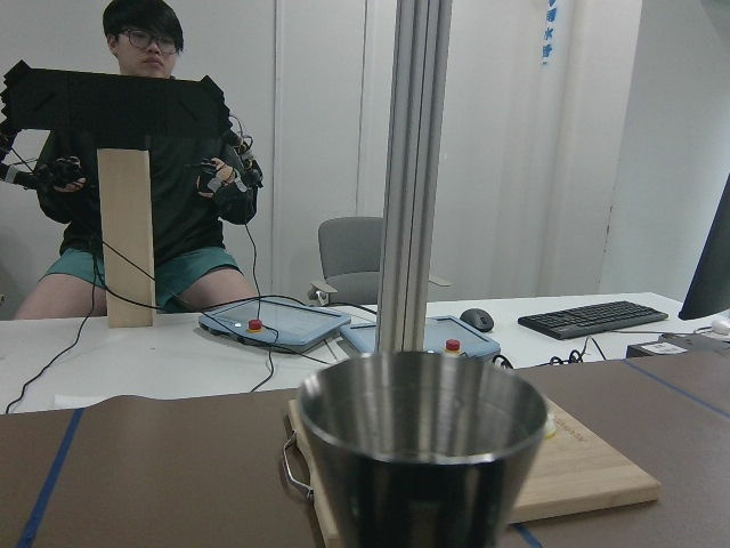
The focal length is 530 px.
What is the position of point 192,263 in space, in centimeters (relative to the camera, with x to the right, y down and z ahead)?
(-49.5, -3.9, 151.4)

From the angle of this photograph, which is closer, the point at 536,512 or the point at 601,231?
the point at 536,512

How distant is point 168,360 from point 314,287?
114.7cm

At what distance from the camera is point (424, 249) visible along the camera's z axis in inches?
27.54

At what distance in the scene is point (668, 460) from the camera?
0.59 metres

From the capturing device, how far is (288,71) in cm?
243.3

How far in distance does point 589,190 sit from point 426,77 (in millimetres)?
2088

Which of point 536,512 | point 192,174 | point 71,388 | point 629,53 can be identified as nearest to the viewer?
point 536,512

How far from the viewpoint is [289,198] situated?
8.473 ft

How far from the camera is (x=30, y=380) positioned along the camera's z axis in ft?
3.04

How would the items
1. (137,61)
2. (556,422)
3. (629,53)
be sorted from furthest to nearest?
(629,53), (137,61), (556,422)

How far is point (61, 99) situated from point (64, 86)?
0.03 metres

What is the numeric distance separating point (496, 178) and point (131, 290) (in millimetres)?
2221

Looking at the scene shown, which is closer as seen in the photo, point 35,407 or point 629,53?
point 35,407

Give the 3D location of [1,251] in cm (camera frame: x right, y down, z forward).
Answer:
(-152.3, -10.5, 221.1)

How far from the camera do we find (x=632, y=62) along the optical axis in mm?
2244

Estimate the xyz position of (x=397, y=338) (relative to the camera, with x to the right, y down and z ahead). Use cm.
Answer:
(4.3, 8.3, 71.3)

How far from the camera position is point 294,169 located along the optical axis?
2555mm

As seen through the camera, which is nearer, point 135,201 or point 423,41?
point 423,41

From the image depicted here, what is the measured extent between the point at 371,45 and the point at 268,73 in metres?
0.52

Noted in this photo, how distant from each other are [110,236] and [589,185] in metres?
2.11

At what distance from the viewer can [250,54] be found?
7.758ft

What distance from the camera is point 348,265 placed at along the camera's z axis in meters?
2.34
